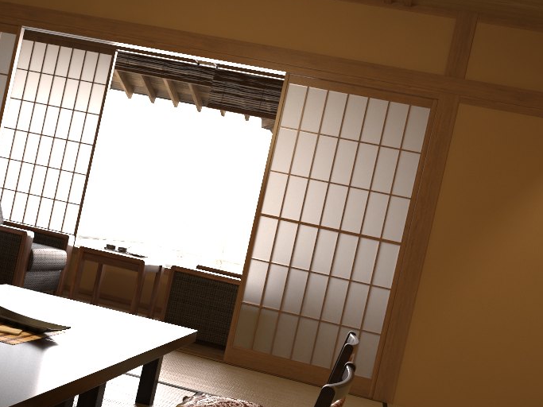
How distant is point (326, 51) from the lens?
463cm

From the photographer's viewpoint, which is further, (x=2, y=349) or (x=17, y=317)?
(x=17, y=317)

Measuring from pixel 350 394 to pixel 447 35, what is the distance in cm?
234

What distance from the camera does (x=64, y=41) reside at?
671 cm

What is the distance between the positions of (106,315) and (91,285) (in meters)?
3.45

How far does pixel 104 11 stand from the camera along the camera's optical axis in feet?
16.0

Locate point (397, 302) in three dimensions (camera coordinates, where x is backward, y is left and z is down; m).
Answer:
(-4.43, -0.79, 0.62)

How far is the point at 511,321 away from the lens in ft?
14.2

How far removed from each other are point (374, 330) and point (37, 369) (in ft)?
18.3

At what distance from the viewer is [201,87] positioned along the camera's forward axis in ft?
26.0

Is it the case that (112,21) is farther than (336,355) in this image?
No

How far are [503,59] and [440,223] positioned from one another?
1.09 meters

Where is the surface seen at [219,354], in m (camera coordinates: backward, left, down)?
(-4.79, 0.36, 1.04)

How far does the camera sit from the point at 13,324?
2429mm

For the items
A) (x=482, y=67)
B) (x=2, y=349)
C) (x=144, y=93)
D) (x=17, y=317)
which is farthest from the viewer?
(x=144, y=93)

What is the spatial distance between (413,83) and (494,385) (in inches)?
76.5

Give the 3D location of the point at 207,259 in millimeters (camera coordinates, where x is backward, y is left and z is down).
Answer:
(-11035, 1015, 884)

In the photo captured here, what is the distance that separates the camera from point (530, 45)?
446cm

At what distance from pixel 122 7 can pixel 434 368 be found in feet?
10.3

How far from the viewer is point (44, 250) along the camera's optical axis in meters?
5.50

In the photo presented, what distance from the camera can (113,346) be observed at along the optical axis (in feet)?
8.08

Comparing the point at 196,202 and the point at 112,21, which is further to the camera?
the point at 196,202

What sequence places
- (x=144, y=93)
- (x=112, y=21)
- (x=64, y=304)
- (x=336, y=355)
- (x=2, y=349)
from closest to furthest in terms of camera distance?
1. (x=2, y=349)
2. (x=64, y=304)
3. (x=112, y=21)
4. (x=336, y=355)
5. (x=144, y=93)
